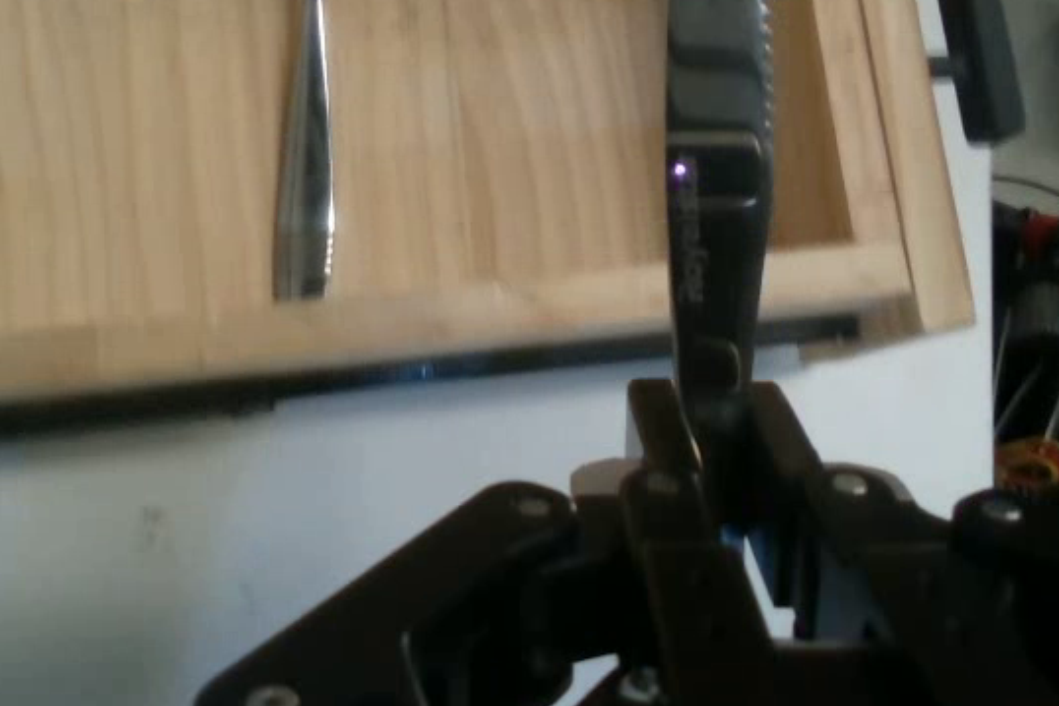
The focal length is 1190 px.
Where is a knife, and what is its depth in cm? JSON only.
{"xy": [719, 85], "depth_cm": 16.2}
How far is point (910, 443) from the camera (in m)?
0.449
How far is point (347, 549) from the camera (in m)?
0.422
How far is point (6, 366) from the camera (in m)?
0.309
